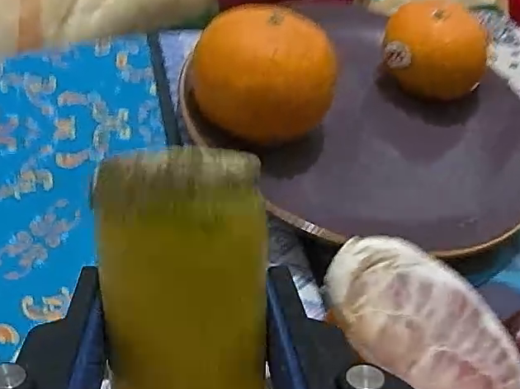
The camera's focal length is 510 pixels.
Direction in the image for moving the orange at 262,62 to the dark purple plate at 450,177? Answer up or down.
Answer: down
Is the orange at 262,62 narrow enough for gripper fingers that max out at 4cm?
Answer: no
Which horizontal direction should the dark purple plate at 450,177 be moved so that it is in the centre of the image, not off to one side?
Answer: left
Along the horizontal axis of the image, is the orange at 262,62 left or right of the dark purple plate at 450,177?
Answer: left
